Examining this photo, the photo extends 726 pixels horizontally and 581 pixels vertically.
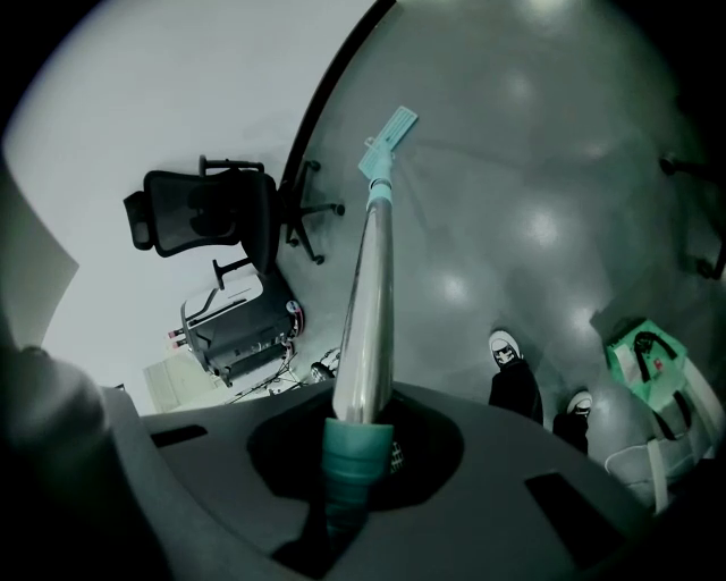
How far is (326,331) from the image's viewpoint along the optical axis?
4.726 feet

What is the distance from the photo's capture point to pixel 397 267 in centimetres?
81.1

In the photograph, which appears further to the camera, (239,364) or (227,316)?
(239,364)

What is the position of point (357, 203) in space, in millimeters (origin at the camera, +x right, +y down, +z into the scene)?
(-29, -473, 852)

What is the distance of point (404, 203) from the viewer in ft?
2.263

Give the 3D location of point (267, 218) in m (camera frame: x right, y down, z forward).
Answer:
(-0.429, -0.329, 0.670)

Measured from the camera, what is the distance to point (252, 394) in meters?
1.912

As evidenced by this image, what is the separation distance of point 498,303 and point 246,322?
68.45 inches

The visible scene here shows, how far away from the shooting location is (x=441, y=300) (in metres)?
0.708

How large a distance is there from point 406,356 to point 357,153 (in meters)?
1.140

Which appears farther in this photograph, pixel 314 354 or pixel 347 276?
pixel 314 354

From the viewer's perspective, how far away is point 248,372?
2064 mm

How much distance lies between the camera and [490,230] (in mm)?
506

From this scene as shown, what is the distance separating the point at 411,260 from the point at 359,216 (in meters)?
0.376

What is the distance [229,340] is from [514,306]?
72.74 inches

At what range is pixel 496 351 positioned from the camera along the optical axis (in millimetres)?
554
